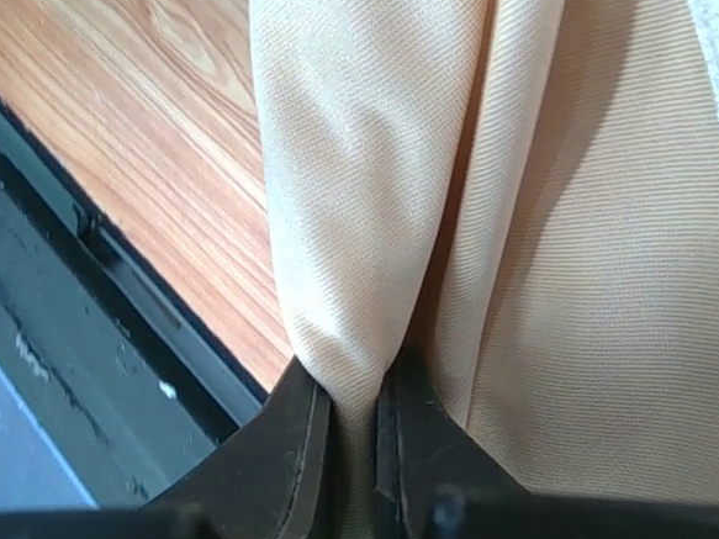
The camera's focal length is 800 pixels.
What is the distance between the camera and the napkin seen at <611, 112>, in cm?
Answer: approx. 10.3 centimetres
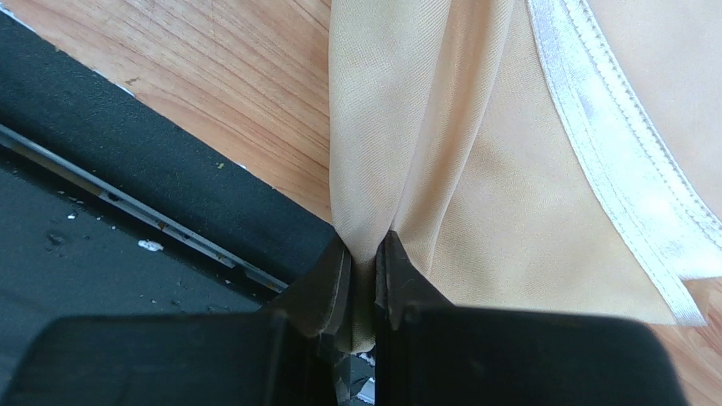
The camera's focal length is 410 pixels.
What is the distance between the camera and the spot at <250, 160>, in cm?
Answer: approx. 13.4 centimetres
